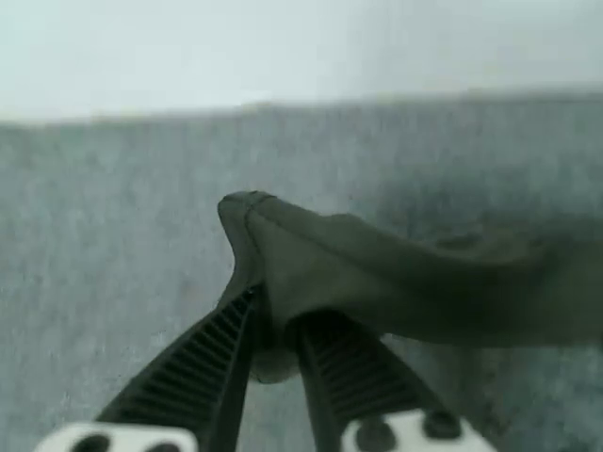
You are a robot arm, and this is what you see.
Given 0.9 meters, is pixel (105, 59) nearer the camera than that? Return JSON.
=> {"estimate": true}
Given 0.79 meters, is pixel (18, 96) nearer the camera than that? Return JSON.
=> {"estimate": true}
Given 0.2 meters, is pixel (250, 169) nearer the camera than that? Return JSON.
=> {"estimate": false}
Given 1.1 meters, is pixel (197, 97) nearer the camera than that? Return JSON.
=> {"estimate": true}
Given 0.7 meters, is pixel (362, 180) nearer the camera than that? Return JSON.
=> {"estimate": true}
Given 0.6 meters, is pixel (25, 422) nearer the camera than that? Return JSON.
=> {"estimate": true}
